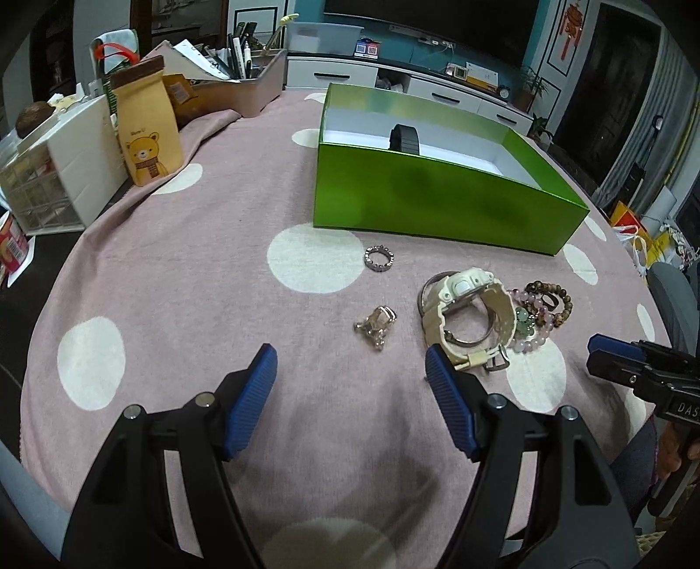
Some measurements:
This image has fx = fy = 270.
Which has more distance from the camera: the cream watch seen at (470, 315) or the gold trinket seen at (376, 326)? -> the cream watch
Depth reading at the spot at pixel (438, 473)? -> about 113 millimeters
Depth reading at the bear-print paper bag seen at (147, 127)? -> about 179 millimeters
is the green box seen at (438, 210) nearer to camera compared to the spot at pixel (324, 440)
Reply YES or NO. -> NO
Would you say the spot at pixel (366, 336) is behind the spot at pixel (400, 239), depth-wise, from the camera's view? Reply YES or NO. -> NO
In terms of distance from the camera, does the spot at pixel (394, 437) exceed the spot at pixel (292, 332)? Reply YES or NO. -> NO
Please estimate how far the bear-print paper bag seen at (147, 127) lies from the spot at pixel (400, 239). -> about 275 millimeters
